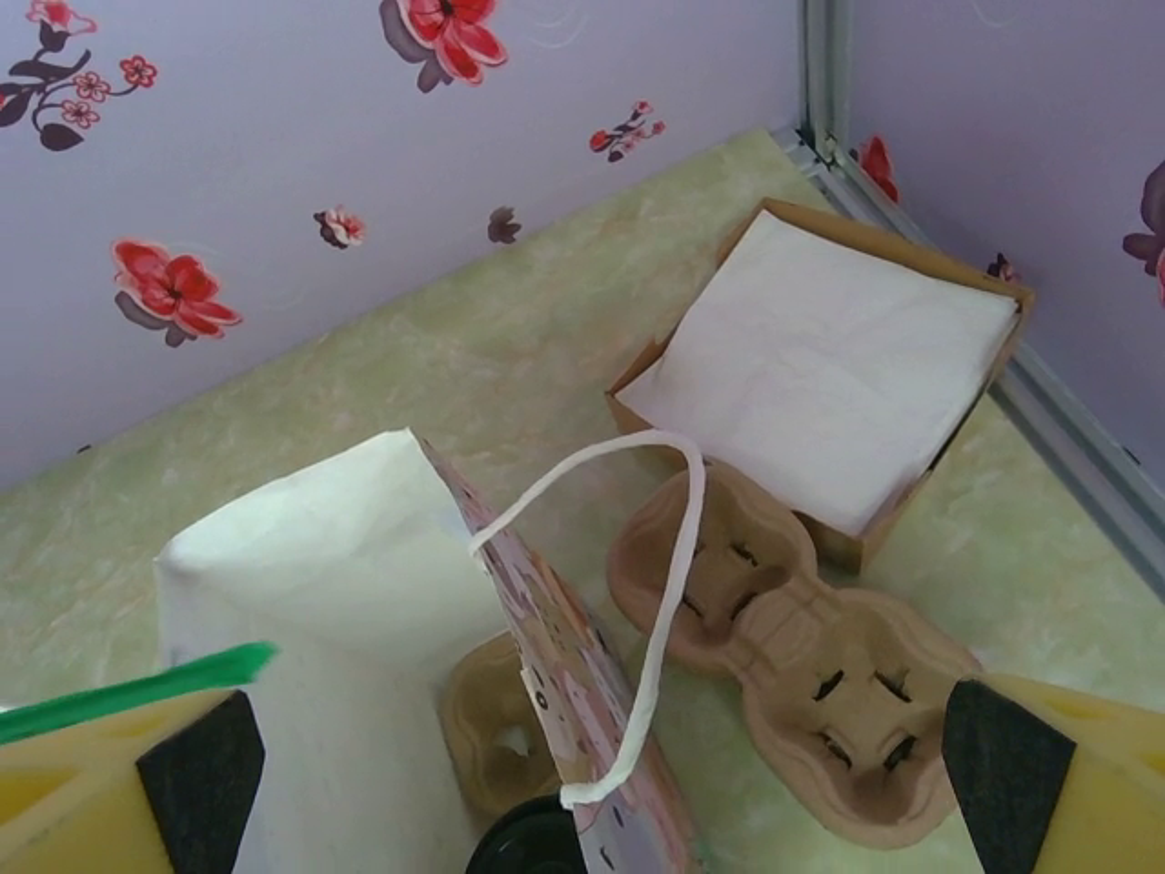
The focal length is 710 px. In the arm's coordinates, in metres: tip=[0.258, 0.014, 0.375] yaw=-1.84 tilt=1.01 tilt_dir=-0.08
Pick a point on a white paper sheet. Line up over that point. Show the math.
White paper sheet: pixel (823, 368)
Where the gripper would land: (796, 830)
Offset right in the image ≈ 0.066 m
Offset up in the image ≈ 0.276 m
Image right, in the arm's axes = (cos(yaw), sin(yaw)) = (cos(-1.84), sin(-1.84)) = (-0.266, -0.964)
Image up, in the arm's axes = (-sin(yaw), cos(yaw)) = (0.964, -0.266)
Move = offset right × image right + offset up × image up = 0.066 × (-0.266, -0.964) + 0.276 × (0.964, -0.266) = (0.249, -0.137) m
Target = tip + move = (0.258, 0.014) + (0.249, -0.137) = (0.507, -0.123) m
Distance to move = √(0.249² + (-0.137)²) = 0.284 m
Lined up already (within 0.02 m)? 0.284 ≥ 0.02, so no
